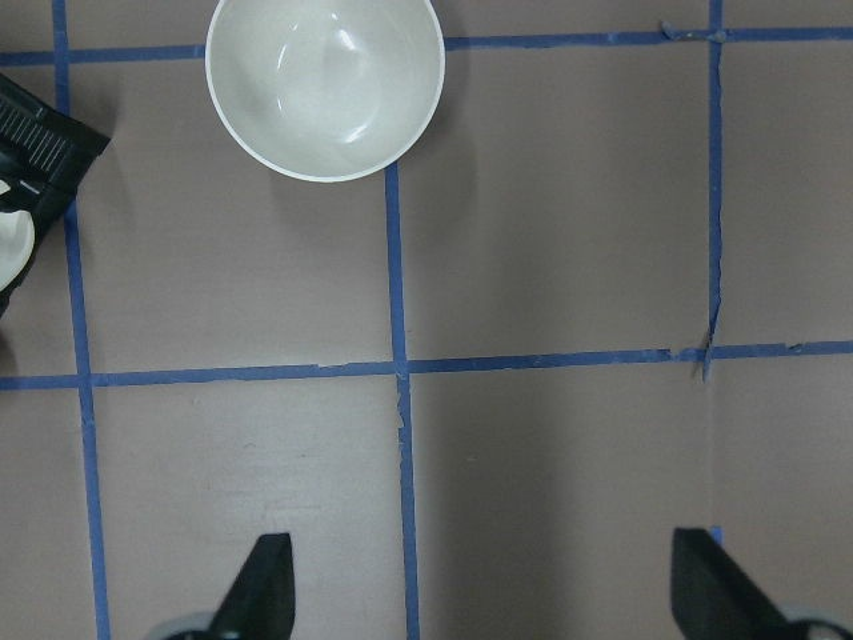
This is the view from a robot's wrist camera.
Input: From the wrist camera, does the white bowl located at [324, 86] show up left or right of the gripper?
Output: Left.
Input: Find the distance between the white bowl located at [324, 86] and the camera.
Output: 44.5 centimeters.
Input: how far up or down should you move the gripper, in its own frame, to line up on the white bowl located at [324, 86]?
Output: Up: 19.4 centimeters.
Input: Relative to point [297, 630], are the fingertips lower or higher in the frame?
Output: Higher.
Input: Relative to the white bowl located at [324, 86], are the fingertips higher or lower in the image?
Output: Lower.
